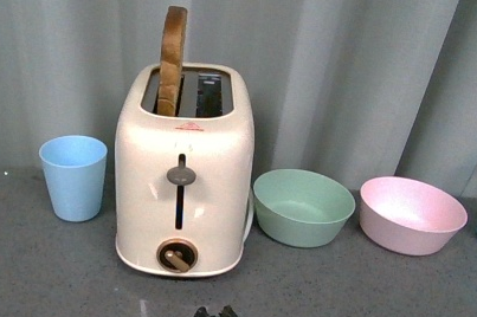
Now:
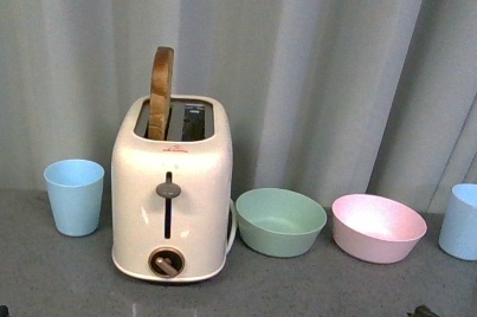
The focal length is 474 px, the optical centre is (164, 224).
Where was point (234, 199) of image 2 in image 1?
[253, 182]
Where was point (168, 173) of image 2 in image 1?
[181, 155]
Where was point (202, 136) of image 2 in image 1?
[219, 112]
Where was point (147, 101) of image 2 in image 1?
[156, 69]
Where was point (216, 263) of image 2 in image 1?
[232, 256]
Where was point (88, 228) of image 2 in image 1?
[89, 213]
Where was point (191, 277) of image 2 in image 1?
[204, 271]
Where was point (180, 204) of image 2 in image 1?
[194, 190]
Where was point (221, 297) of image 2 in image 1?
[238, 294]
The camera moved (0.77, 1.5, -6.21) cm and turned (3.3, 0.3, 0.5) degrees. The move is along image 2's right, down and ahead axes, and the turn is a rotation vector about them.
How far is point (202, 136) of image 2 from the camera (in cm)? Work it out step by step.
Match in image 1: (219, 112)
Lens distortion: small
With the camera's turn undone = (219, 112) rotated by (-3.3, -0.3, -0.5) degrees = (215, 140)
Disparity in x = 215 - 202 = 13 px
Pixels from centre = 215 - 164 = 51 px
Depth = (focal length * move right - pixels from centre * move ahead) / disparity = (474 * 0.77 - 51 * (-6.21)) / 13 = (364.98 - (-316.71)) / 13 = 681.69 / 13 = 52.4 cm
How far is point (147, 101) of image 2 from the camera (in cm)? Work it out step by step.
Match in image 1: (156, 69)
Lens distortion: small
With the camera's turn undone = (156, 69) rotated by (-3.3, -0.3, -0.5) degrees = (152, 99)
Disparity in x = 152 - 147 = 5 px, too small to triangulate
Depth ≈ 61.4 cm
